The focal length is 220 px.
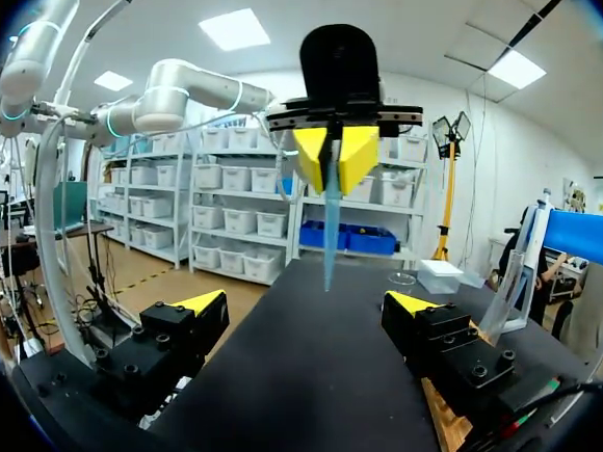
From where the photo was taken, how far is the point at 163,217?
254.1 cm

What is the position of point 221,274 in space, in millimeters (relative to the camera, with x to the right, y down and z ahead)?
(-912, 564, 2366)

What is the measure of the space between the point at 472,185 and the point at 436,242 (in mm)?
856

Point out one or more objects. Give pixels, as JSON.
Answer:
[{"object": "clear test tube", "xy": [510, 292]}]

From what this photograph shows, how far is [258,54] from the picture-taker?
6.551ft

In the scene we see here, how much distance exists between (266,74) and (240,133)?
3.606 ft

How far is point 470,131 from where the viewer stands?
1.932m

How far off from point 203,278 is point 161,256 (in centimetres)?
79.2

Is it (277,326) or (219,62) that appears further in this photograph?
(219,62)

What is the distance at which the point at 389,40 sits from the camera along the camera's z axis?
4.748 ft

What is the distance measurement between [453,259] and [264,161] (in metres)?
2.549

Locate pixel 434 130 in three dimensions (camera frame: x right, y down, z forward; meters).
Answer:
(1.359, -0.971, 1.799)

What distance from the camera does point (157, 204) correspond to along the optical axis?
7.968ft

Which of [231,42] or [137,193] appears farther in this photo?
[137,193]

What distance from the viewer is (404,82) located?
2036mm

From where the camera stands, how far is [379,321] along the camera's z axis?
39.6 centimetres

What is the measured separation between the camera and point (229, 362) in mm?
258

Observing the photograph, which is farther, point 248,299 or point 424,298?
point 248,299
